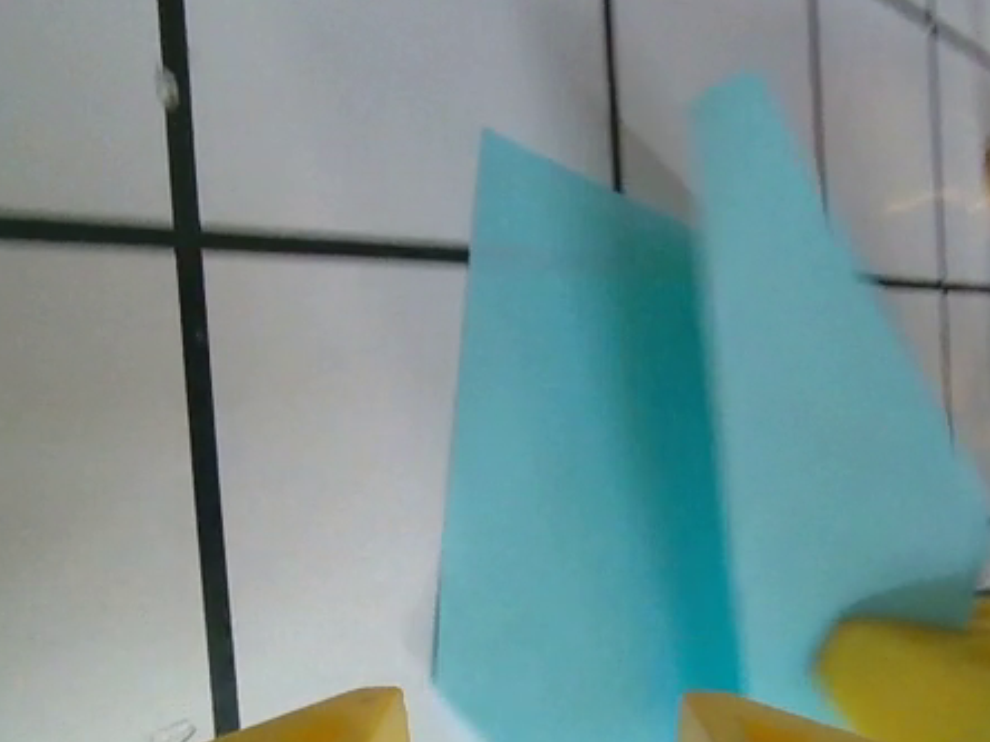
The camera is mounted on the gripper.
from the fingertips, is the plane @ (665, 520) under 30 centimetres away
Yes.

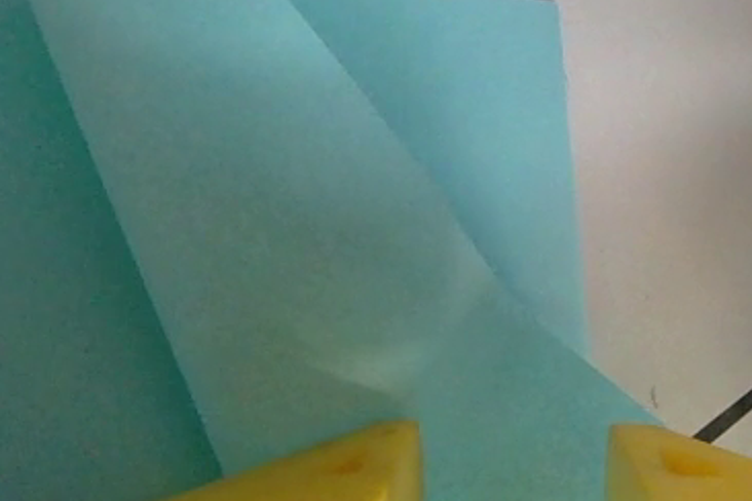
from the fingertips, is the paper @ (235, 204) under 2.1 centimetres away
No.

